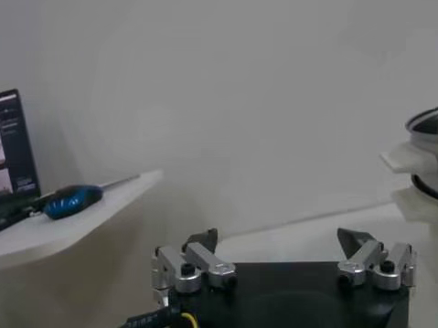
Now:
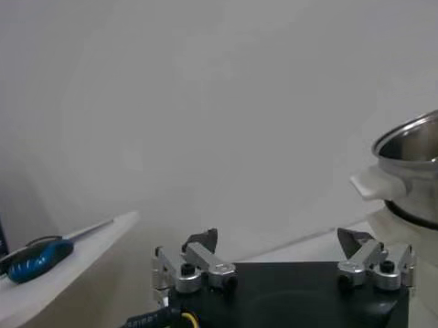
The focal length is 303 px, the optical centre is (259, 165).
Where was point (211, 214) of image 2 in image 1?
[232, 181]
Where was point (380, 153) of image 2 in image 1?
[414, 129]
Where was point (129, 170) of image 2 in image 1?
[157, 130]
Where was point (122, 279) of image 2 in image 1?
[141, 234]
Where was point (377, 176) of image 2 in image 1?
[408, 151]
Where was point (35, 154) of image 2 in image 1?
[69, 106]
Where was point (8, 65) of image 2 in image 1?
[51, 16]
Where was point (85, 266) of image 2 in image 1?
[113, 211]
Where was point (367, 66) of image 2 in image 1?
[407, 46]
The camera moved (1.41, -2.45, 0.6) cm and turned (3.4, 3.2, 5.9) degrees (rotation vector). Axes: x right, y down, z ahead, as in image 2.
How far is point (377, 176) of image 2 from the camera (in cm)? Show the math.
In image 1: (408, 151)
Lens distortion: small
Without the rotation = (408, 151) rotated by (-3.4, -3.2, -5.9) degrees = (386, 155)
Disparity in y = 155 - 176 = -21 px
Pixels from centre = 155 - 165 = -10 px
Depth = (focal length * move down - pixels from centre * move ahead) / disparity = (303 * (-2.45) - (-10) * 0.6) / (-21) = (-742.35 - (-6)) / (-21) = -736.35 / (-21) = 35.1 cm
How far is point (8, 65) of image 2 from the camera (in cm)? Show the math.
In image 1: (51, 16)
Lens distortion: small
Without the rotation = (51, 16) rotated by (-3.4, -3.2, -5.9) degrees = (17, 55)
Disparity in y = 55 - 65 = -10 px
Pixels from centre = 55 - 165 = -110 px
Depth = (focal length * move down - pixels from centre * move ahead) / disparity = (303 * (-2.45) - (-110) * 0.6) / (-10) = (-742.35 - (-66)) / (-10) = -676.35 / (-10) = 67.6 cm
